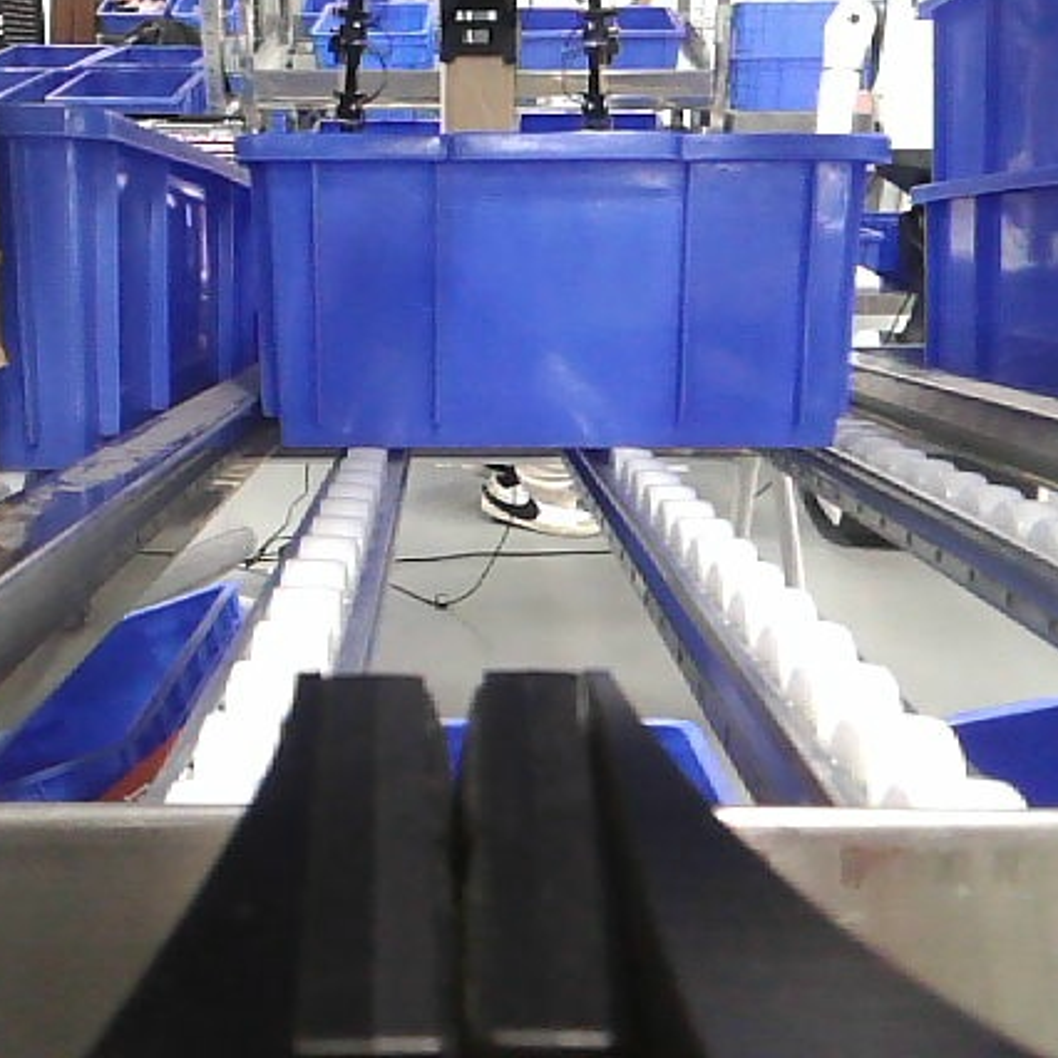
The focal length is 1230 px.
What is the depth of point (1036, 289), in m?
0.834
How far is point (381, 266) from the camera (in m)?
0.661
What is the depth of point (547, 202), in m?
0.661
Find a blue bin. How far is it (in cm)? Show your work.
Pixel: (562, 286)
Endpoints: (259, 289), (850, 289)
Apparent span = 850 - 259 = 591 px
Actual span ≈ 32.8 cm
Distance from the camera = focal length * actual span / apparent span = 1230 * 32.8 / 591 = 68.3 cm
